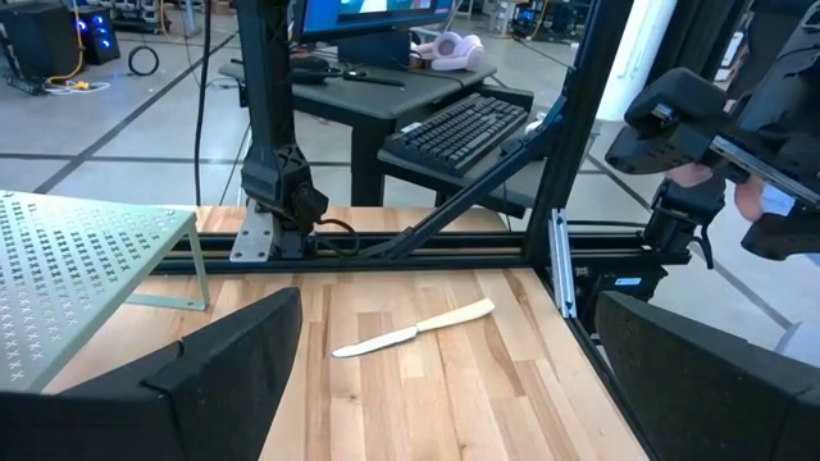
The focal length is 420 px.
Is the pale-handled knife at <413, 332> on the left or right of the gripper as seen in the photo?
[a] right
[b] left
[b]
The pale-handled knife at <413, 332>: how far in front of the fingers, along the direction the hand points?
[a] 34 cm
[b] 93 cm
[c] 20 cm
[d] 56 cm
[a]
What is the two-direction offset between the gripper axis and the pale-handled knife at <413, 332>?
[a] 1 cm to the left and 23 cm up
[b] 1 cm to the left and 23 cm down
[b]
